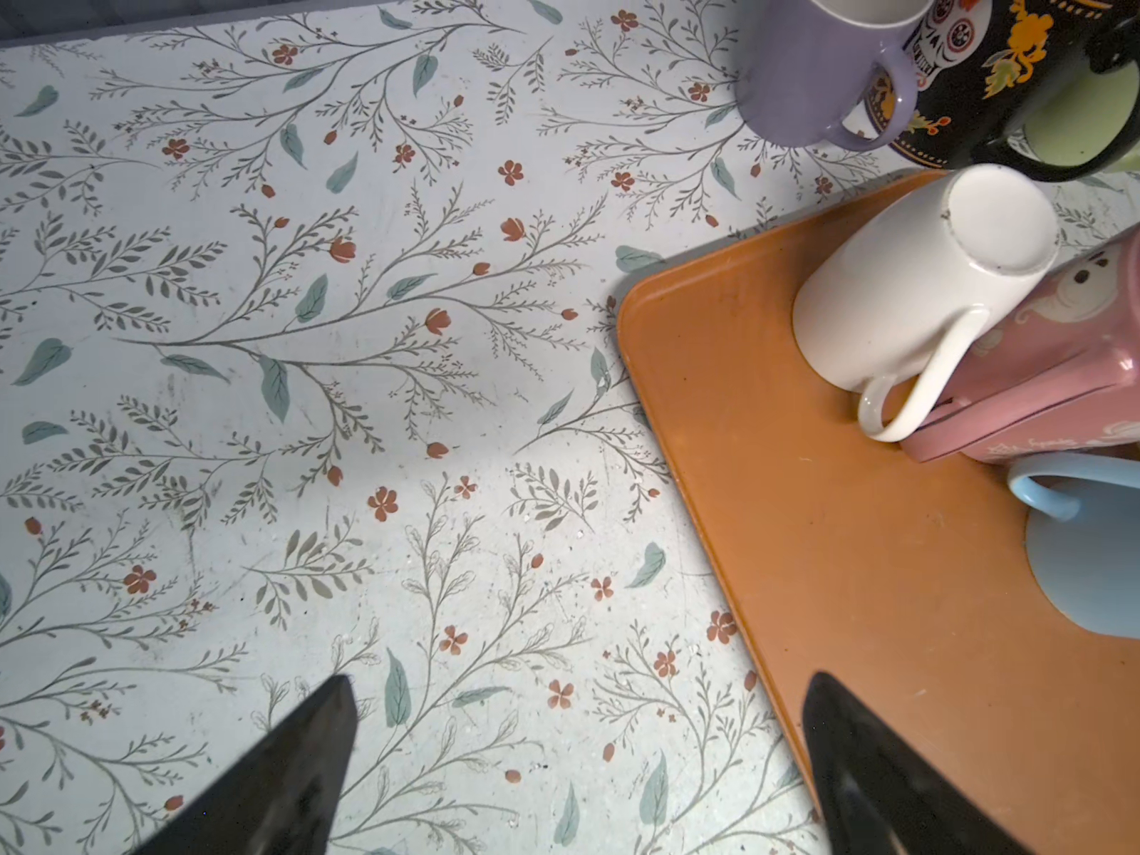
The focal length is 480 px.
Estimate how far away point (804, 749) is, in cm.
24.6
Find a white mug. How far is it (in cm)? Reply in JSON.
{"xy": [950, 256], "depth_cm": 20.4}
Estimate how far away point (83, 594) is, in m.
0.25
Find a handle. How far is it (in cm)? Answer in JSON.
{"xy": [965, 328], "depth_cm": 21.6}
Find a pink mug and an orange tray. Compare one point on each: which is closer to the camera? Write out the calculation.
Pink mug: pixel (1126, 351), depth ≈ 19.3 cm
Orange tray: pixel (1098, 737), depth ≈ 26.0 cm
Comparison: 19.3 < 26.0
Closer: pink mug
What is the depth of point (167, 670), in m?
0.24
